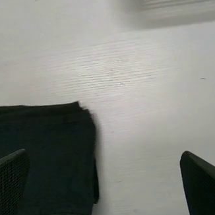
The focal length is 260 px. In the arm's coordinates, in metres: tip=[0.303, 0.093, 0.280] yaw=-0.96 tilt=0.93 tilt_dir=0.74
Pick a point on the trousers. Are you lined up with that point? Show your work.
Trousers: pixel (51, 163)
Going straight down, the gripper lands at: (138, 144)
Error right in the picture ≈ -0.131 m
Error up in the picture ≈ -0.032 m
Picture right, in the arm's axes = (cos(yaw), sin(yaw)) = (cos(-0.96), sin(-0.96)) = (0.574, -0.819)
Picture up, in the arm's axes = (-sin(yaw), cos(yaw)) = (0.819, 0.574)
Move = error right · picture right + error up · picture up = -0.131 · (0.574, -0.819) + (-0.032) · (0.819, 0.574) = (-0.101, 0.089) m
Goal = tip + move = (0.303, 0.093) + (-0.101, 0.089) = (0.202, 0.182) m
Distance to move = √((-0.101)² + 0.089²) = 0.135 m
Lined up (within 0.02 m)? 0.135 ≥ 0.02, so no
